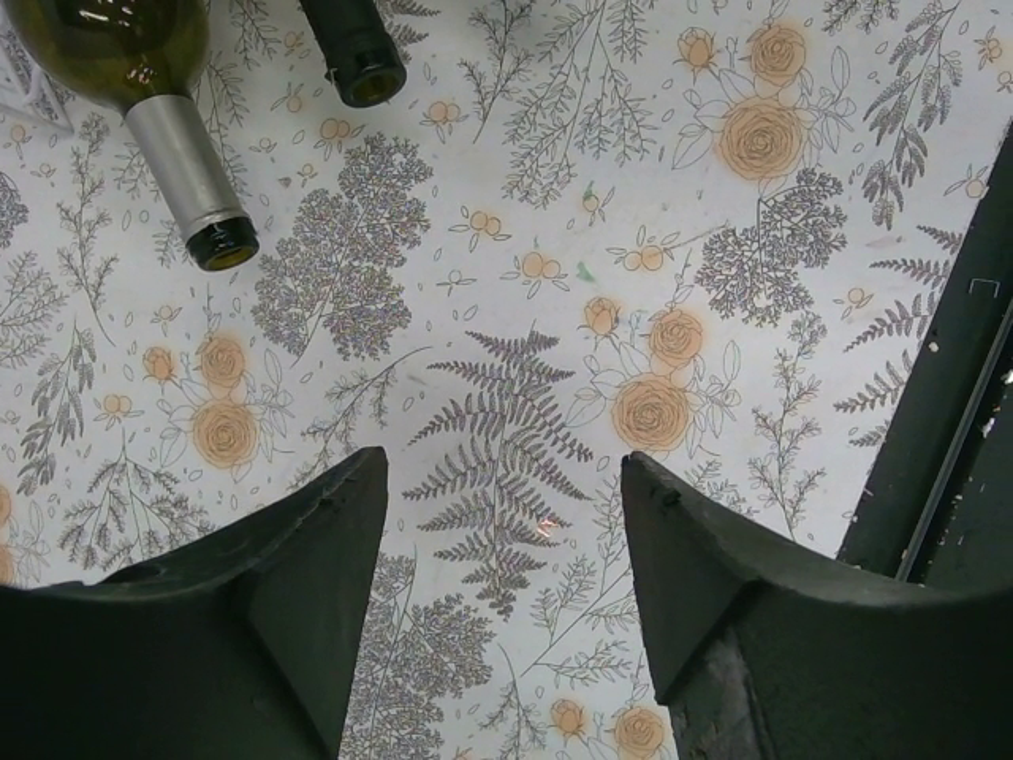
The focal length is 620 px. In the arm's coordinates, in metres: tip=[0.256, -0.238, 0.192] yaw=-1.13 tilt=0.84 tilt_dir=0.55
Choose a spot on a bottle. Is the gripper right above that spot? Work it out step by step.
Bottle: pixel (364, 64)
Going straight down, the gripper lands at: (545, 411)
Error right in the picture: about -0.068 m
Error up in the picture: about 0.142 m
Picture right, in the arm's axes = (cos(yaw), sin(yaw)) = (cos(-1.13), sin(-1.13)) = (0.427, -0.904)
Picture up, in the arm's axes = (-sin(yaw), cos(yaw)) = (0.904, 0.427)
Move = error right * picture right + error up * picture up = -0.068 * (0.427, -0.904) + 0.142 * (0.904, 0.427) = (0.099, 0.122) m
New position = tip + move = (0.256, -0.238) + (0.099, 0.122) = (0.355, -0.116) m
Length of the move = sqrt(0.099^2 + 0.122^2) = 0.157 m
Lined up (within 0.02 m)? 0.157 >= 0.02, so no
